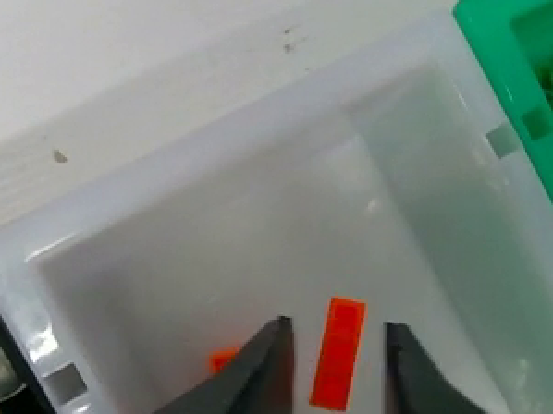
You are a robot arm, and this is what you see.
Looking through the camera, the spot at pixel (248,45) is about 25 cm away.
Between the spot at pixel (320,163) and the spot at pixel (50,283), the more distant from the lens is the spot at pixel (320,163).
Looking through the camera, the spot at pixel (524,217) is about 17 cm away.
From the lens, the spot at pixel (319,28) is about 25 cm away.
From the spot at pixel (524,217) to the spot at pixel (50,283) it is 11 cm.
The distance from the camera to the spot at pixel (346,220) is 24 cm.
